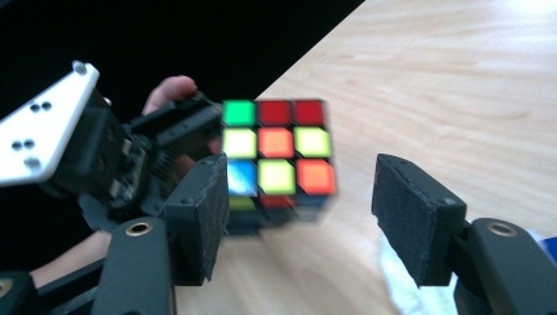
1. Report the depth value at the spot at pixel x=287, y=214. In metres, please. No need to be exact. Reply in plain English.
Along the camera's viewing axis, the spot at pixel x=287, y=214 is 0.15 m out.
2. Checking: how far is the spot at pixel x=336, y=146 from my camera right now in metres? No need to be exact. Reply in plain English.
The photo places the spot at pixel x=336, y=146 at a depth of 0.33 m.
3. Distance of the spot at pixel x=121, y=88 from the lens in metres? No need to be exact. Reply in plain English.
The depth of the spot at pixel x=121, y=88 is 0.92 m.
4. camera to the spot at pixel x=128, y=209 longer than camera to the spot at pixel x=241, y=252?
no
